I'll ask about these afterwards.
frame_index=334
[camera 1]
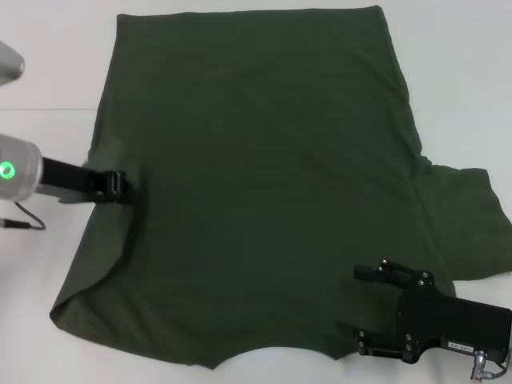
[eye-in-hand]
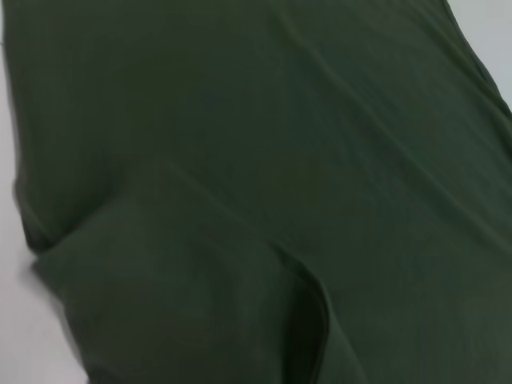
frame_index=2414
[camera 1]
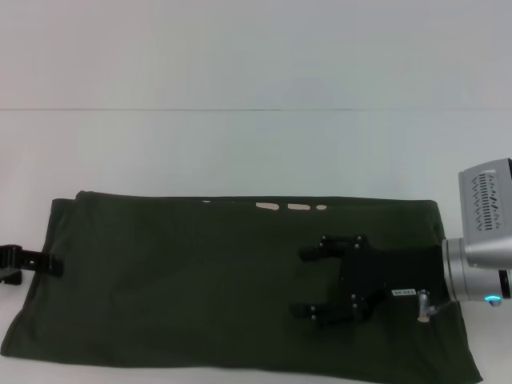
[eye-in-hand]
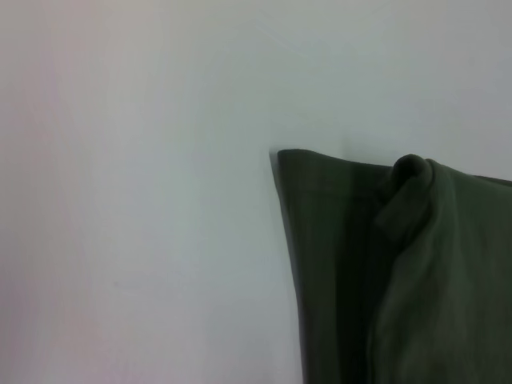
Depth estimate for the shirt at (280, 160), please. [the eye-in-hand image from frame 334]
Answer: 35.6 centimeters
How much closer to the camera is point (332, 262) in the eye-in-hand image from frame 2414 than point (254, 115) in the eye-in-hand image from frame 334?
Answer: 14.9 centimeters
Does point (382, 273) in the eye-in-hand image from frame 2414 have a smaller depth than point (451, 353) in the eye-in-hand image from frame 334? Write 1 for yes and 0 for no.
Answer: 1
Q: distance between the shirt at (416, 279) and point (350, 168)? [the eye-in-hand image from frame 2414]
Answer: 6.2 centimeters
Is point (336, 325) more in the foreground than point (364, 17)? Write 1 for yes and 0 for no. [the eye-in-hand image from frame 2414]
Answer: 1
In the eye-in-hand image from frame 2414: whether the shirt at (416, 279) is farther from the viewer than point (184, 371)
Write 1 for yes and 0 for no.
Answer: 1
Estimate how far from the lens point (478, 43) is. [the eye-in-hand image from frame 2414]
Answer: 34.3 centimeters
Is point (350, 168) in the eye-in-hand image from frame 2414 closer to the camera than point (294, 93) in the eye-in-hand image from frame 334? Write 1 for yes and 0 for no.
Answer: 1
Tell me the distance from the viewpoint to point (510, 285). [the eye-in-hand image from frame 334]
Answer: 39.9 centimeters
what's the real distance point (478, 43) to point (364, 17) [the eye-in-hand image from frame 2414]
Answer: 10.4 centimeters
